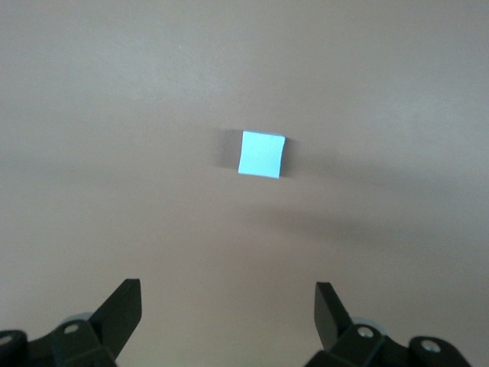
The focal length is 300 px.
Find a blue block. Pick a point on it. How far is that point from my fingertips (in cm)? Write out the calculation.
Where the fingertips would meet: pixel (228, 298), depth ≈ 16.4 cm
Blue block: pixel (262, 149), depth ≈ 41.5 cm
Ahead = object depth − fingertip depth = 41.5 − 16.4 = 25.1 cm
Right of the fingertips ≈ 3.2 cm
Down from the fingertips ≈ -11.4 cm
Straight-line distance = √(ahead² + right² + down²) = √(25.1² + 3.2² + (-11.4)²) = 27.8 cm
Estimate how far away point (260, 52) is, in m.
0.438
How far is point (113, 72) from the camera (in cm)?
45.1
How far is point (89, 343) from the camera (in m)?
0.094
